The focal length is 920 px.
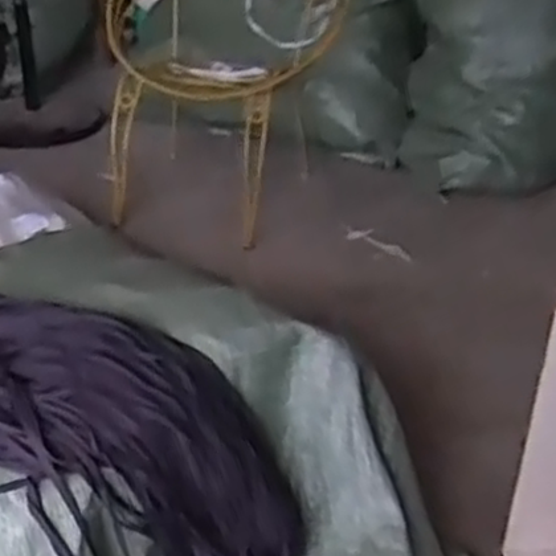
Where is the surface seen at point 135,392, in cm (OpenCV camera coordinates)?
(-14.7, 11.8, 93.1)

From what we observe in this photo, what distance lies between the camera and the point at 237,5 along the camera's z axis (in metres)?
2.71

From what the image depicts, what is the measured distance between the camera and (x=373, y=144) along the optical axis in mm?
2768

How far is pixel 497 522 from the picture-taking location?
51.95 inches

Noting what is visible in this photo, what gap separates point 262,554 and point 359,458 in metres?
0.19

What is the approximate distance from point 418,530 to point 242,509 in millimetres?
284

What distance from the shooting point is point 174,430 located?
0.93 m

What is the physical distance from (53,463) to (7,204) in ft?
3.44

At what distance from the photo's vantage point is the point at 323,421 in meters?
1.11

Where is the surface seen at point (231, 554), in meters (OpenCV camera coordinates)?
(-0.051, 0.299, 0.971)

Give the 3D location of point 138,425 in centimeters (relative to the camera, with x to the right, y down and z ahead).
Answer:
(-14.2, 15.0, 91.4)

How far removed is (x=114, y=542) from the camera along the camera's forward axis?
0.91 m

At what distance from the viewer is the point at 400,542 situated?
1.06 m

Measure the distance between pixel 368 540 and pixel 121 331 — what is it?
383 millimetres

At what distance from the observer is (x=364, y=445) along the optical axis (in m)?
1.10

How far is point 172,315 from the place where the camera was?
106.2cm
